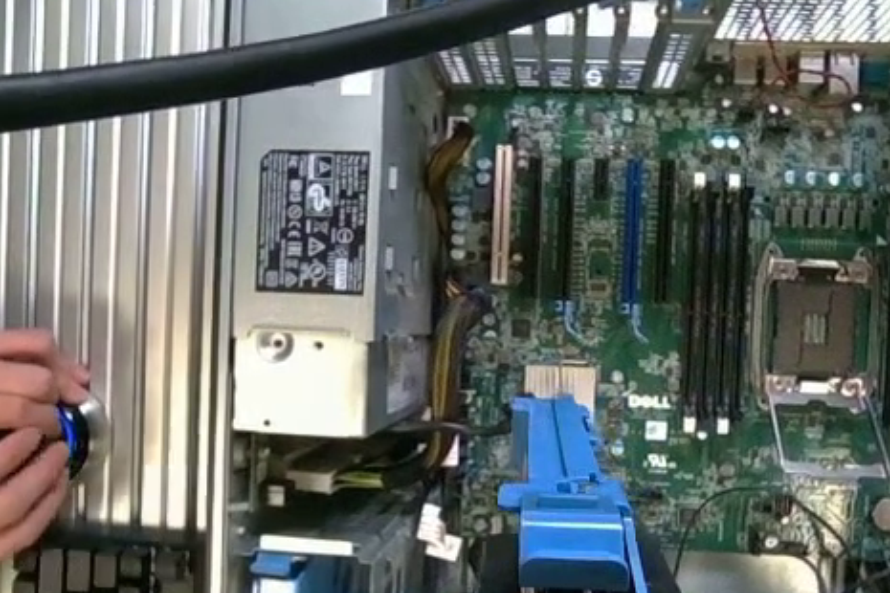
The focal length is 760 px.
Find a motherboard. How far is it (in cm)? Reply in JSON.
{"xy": [718, 264], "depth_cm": 47.1}
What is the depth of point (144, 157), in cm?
52.3
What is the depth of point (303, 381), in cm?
34.3
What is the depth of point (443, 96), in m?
0.476
